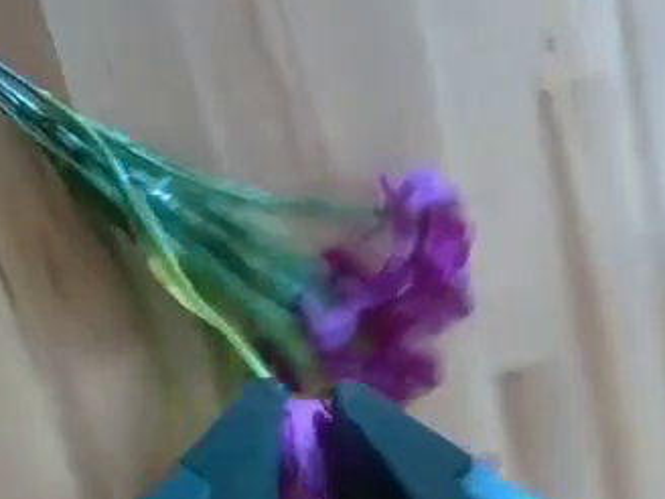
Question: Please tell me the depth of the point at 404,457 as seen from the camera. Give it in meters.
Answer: 0.076

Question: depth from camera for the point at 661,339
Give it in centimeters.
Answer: 32.2

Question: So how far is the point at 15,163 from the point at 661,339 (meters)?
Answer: 0.290

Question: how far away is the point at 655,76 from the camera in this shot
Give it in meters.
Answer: 0.303

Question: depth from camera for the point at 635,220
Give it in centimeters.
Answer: 30.8

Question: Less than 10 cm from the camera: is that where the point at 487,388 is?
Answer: No

